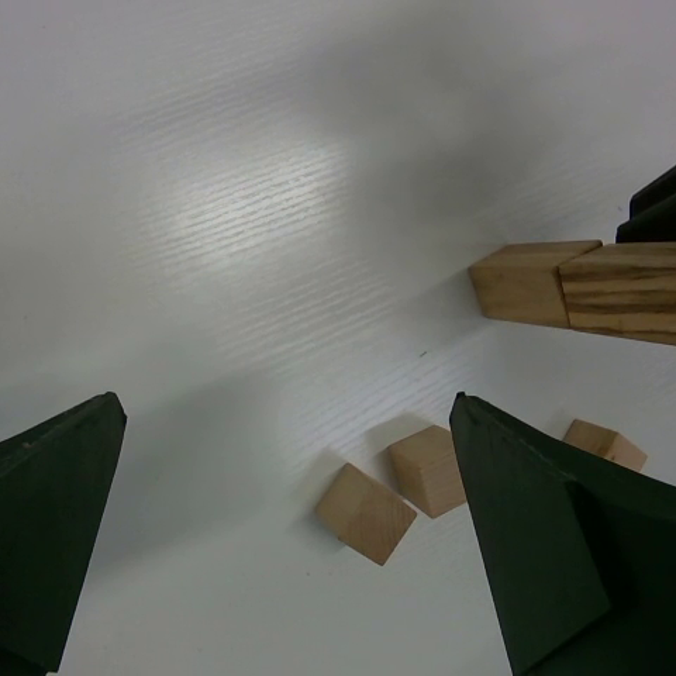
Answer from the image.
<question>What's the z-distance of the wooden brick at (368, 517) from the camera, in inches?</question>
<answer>I'd estimate 9.7 inches.</answer>
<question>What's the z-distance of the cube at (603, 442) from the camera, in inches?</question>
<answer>I'd estimate 11.7 inches.</answer>
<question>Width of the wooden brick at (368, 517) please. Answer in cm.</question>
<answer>I'd put it at 4.0 centimetres.</answer>
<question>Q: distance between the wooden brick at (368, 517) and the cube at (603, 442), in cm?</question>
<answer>approx 14.5 centimetres</answer>
